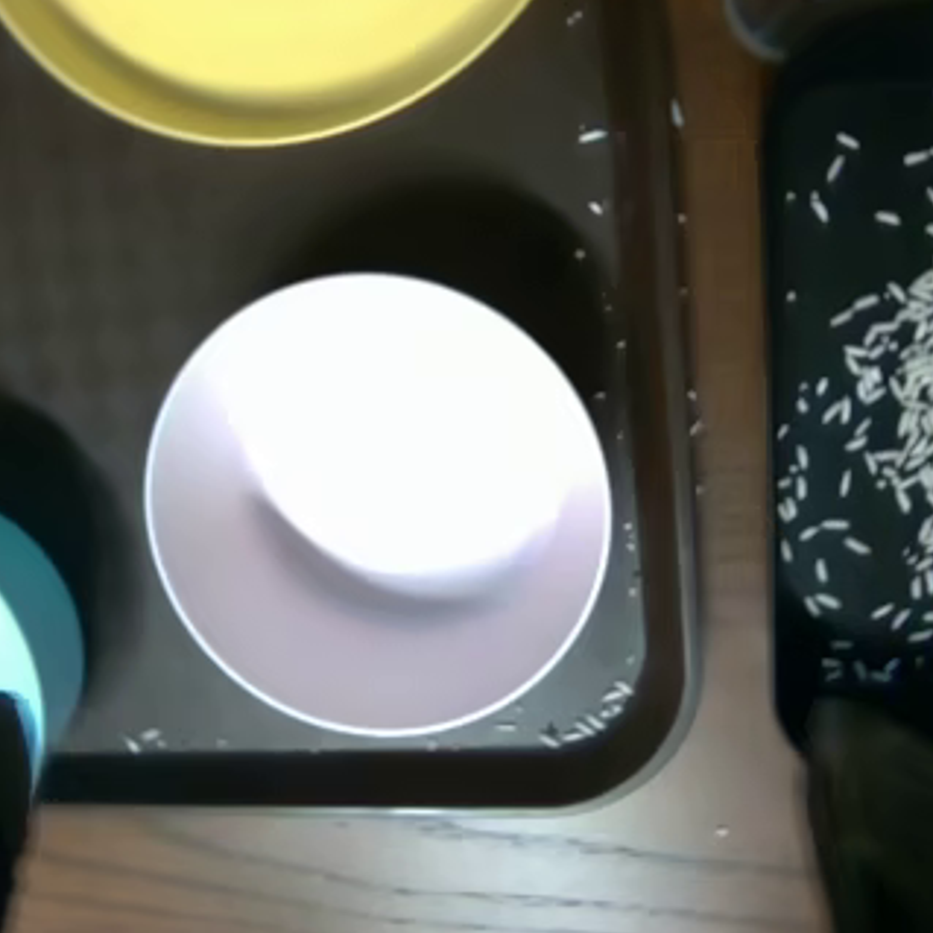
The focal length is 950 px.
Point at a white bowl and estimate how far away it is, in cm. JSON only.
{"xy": [378, 484], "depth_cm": 28.1}
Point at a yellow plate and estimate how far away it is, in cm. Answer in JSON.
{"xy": [250, 27], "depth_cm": 26.7}
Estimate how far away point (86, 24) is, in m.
0.273
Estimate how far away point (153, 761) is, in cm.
31.7
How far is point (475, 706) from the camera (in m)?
0.246
